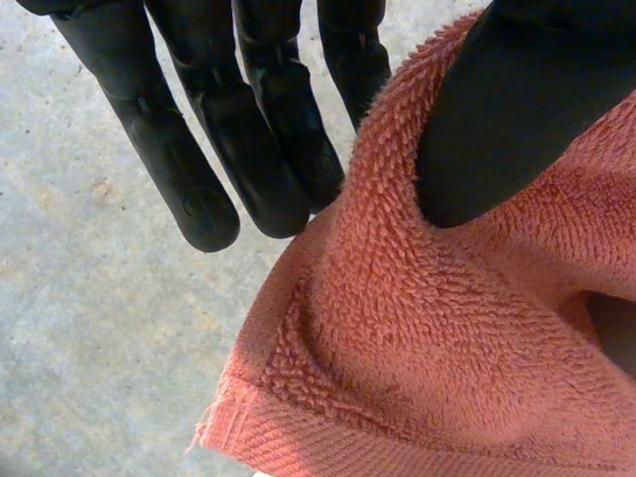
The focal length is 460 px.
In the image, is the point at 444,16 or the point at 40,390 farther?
the point at 444,16

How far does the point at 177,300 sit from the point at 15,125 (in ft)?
0.973

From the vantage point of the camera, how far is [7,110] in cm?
57.9

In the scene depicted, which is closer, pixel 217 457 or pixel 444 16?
pixel 217 457

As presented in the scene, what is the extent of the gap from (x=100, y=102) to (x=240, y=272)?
0.287 meters

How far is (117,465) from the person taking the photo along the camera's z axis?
58.5 cm

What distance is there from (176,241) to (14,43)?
0.318 metres

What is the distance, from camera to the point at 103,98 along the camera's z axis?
0.603m

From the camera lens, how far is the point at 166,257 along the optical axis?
2.001 feet

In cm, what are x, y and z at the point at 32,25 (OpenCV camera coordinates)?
(-36.3, -27.1, 58.9)

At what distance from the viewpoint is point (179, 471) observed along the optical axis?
1.969 feet

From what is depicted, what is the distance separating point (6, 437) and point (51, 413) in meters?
0.055

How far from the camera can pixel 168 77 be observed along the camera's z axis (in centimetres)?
62.0

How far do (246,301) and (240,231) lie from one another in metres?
0.096

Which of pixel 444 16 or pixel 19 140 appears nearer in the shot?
pixel 19 140

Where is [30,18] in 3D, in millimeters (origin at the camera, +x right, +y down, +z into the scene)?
(-364, -280, 589)

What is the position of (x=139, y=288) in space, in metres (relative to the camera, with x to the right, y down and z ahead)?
(-0.232, 0.065, 0.601)

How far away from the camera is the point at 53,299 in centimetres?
57.9

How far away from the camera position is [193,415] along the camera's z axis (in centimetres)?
60.7

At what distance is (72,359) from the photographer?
580 millimetres

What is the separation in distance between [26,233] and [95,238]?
0.260ft
